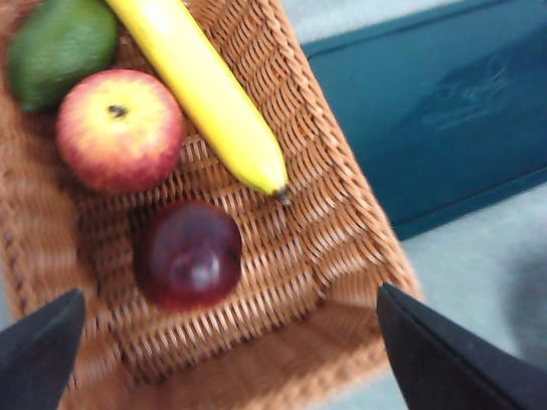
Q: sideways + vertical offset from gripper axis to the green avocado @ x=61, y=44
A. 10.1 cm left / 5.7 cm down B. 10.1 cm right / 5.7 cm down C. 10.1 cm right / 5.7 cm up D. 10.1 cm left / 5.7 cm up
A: D
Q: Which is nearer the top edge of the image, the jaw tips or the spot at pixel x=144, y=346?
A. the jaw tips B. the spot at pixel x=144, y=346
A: A
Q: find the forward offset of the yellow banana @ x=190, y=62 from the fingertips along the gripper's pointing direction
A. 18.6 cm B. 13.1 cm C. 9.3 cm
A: A
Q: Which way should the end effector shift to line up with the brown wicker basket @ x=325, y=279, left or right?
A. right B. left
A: A
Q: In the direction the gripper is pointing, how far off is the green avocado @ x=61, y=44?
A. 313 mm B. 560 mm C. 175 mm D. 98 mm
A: C
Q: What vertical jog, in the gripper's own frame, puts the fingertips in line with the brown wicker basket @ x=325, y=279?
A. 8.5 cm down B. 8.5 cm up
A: A
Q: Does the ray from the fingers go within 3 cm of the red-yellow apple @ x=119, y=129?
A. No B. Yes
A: A
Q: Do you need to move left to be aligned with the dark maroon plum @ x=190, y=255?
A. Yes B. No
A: A
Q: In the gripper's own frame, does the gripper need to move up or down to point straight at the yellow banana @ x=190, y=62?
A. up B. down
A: A
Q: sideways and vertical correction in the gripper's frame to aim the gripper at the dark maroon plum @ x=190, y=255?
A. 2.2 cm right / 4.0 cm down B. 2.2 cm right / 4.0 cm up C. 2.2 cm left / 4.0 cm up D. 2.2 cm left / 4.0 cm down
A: D
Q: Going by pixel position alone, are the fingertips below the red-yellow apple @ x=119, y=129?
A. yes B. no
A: A
